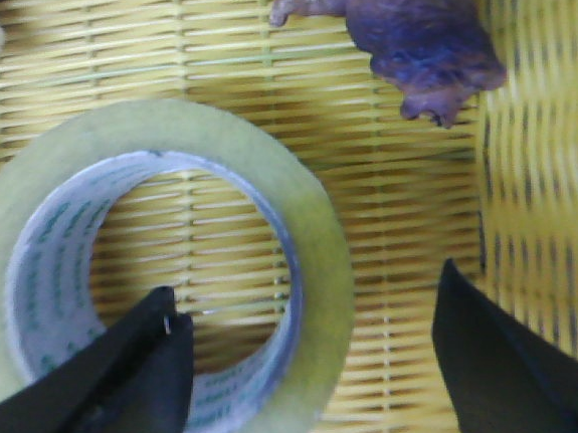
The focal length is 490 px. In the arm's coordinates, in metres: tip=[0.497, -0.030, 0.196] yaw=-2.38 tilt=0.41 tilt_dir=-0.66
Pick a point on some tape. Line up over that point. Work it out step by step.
Tape: at (46, 203)
Going straight down, the gripper lands at: (316, 301)
Error right in the image ~ -0.074 m
Error up in the image ~ 0.029 m
Image right, in the arm's axes = (cos(yaw), sin(yaw)) = (cos(-2.38), sin(-2.38)) = (-0.724, -0.690)
Image up, in the arm's axes = (-sin(yaw), cos(yaw)) = (0.690, -0.724)
Move = error right * image right + error up * image up = -0.074 * (-0.724, -0.690) + 0.029 * (0.690, -0.724) = (0.074, 0.030) m
Target = tip + move = (0.497, -0.030) + (0.074, 0.030) = (0.571, 0.000) m
Length of the move = sqrt(0.074**2 + 0.030**2) = 0.080 m
Lined up before the move (within 0.02 m)? 0.080 >= 0.02, so no
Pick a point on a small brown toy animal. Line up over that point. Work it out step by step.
Small brown toy animal: at (408, 9)
Going straight down, the gripper lands at: (316, 301)
Error right in the image ~ 0.030 m
Error up in the image ~ 0.086 m
Image right, in the arm's axes = (cos(yaw), sin(yaw)) = (cos(-2.38), sin(-2.38)) = (-0.724, -0.690)
Image up, in the arm's axes = (-sin(yaw), cos(yaw)) = (0.690, -0.724)
Move = error right * image right + error up * image up = 0.030 * (-0.724, -0.690) + 0.086 * (0.690, -0.724) = (0.038, -0.083) m
Target = tip + move = (0.497, -0.030) + (0.038, -0.083) = (0.535, -0.113) m
Length of the move = sqrt(0.038**2 + (-0.083)**2) = 0.091 m
Lined up before the move (within 0.02 m)? 0.091 >= 0.02, so no
